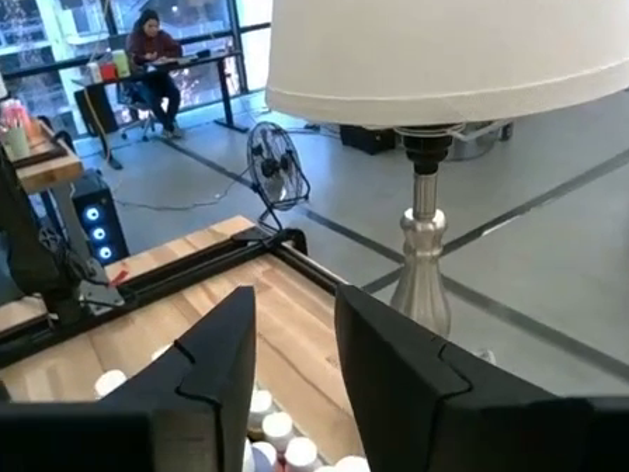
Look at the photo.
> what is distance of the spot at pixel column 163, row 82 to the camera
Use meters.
Roughly 4.348 m.
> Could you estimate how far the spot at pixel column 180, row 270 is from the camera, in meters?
Its depth is about 0.810 m.
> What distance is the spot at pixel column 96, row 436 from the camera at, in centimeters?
I'd estimate 3.2 cm.
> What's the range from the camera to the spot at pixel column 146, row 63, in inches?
161.7 in from the camera.
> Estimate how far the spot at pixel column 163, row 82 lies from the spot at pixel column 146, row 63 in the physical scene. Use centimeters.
The distance is about 27.3 cm.
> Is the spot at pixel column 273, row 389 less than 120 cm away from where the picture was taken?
yes
